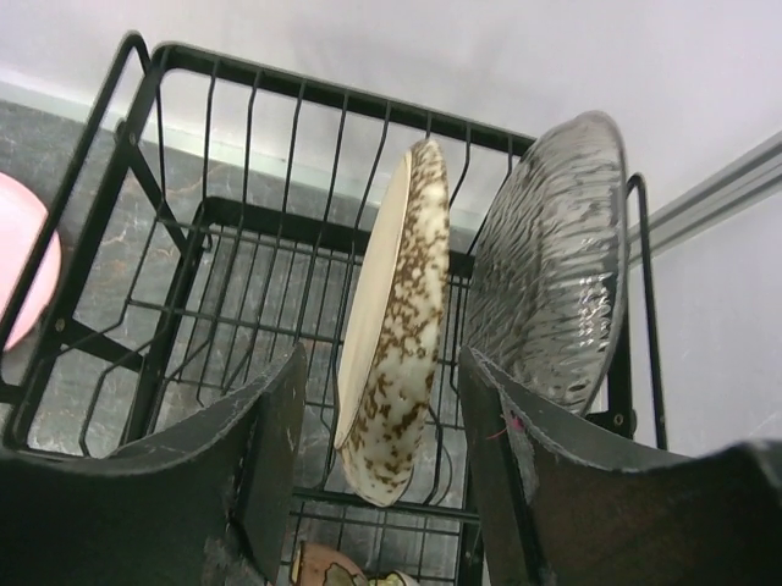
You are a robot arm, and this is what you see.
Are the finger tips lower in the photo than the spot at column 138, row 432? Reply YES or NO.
NO
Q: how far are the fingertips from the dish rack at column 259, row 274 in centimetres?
34.4 centimeters
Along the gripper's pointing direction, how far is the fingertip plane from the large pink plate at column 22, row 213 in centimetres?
25.5 centimeters
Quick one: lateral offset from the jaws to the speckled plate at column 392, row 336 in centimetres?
right: 0.3 centimeters
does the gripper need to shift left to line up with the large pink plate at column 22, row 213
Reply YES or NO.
YES
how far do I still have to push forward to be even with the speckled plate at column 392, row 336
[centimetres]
0.9 centimeters
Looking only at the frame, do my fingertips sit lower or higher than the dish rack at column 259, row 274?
lower
